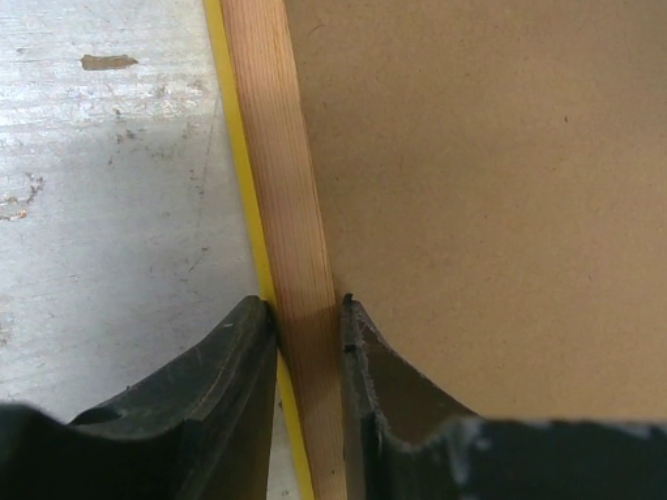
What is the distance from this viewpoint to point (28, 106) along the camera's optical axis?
13.0 centimetres

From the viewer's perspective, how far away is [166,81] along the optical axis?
0.140m

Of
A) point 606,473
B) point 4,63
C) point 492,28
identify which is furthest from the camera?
point 492,28

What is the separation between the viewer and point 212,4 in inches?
5.24

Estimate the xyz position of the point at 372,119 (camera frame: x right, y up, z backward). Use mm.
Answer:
(10, 35, -152)

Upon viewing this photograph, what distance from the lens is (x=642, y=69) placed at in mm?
180

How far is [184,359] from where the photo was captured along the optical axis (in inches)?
3.82

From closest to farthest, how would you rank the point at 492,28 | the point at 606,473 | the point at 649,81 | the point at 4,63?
the point at 606,473
the point at 4,63
the point at 492,28
the point at 649,81

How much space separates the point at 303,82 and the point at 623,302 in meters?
0.130

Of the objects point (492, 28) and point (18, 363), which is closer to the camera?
point (18, 363)

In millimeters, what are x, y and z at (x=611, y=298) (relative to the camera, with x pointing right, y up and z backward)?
(92, -16, -188)

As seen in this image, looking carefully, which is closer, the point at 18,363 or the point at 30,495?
the point at 30,495

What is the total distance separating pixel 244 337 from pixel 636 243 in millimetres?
143

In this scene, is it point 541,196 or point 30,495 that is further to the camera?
point 541,196

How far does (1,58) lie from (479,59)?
122mm

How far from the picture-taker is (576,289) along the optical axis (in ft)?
0.600

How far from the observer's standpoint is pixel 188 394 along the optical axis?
0.082 metres

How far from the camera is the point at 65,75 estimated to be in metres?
0.132

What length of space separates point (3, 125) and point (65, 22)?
2.8 centimetres

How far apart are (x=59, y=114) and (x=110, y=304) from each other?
4.8cm

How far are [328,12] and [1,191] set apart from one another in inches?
3.58

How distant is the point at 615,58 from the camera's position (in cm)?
17.6

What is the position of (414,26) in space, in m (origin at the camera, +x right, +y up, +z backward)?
(0.022, 0.060, -0.152)
